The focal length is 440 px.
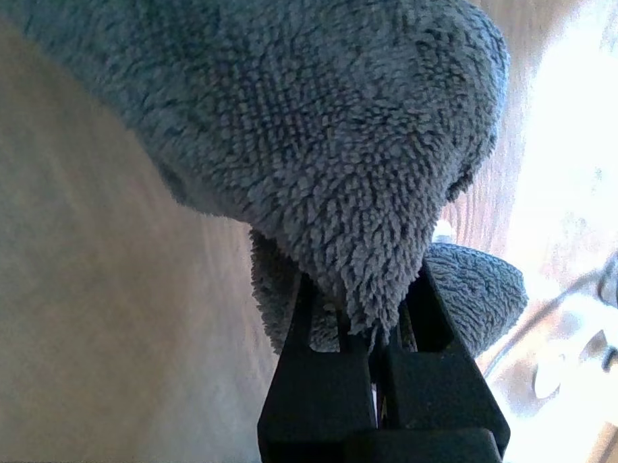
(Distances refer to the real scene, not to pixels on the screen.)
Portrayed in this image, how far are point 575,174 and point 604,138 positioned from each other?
60 millimetres

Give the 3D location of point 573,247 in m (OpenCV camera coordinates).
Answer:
(0.375, 0.023, 0.606)

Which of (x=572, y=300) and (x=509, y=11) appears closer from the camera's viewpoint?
(x=509, y=11)

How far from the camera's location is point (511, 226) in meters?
0.479

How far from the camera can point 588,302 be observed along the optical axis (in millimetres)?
747

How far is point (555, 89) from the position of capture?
16.01 inches

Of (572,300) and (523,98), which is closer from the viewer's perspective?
(523,98)

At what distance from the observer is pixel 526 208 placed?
18.84 inches

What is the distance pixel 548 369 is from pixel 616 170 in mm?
383

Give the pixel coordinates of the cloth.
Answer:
(321, 147)

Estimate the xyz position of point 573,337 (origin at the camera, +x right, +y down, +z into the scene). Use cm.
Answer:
(48.4, 19.4, 77.6)

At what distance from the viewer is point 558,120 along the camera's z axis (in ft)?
1.425

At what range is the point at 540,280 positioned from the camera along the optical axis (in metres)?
0.580

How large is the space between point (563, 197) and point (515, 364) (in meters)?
0.282

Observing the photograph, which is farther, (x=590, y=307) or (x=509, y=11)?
(x=590, y=307)

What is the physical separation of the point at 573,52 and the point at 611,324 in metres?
0.726

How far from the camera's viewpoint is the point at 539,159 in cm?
44.7

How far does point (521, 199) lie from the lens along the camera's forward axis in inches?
18.23
